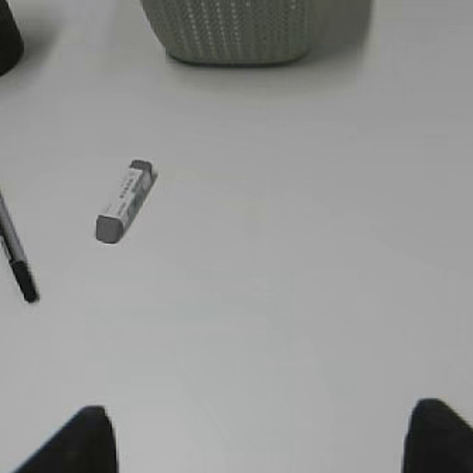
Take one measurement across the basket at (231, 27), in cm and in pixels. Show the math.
True size ≈ 11.8 cm
Edge pixels: (155, 33), (316, 33)
Size in pixels = 316 - 155 = 161 px
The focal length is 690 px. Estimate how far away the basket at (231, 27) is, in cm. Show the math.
Depth = focal length · true size / size in pixels = 690 · 11.8 / 161 = 50.6 cm
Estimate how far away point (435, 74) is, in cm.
50.7
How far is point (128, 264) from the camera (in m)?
0.426
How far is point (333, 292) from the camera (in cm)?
40.3
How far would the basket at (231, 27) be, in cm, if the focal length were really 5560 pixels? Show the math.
Depth = focal length · true size / size in pixels = 5560 · 11.8 / 161 = 407.5 cm
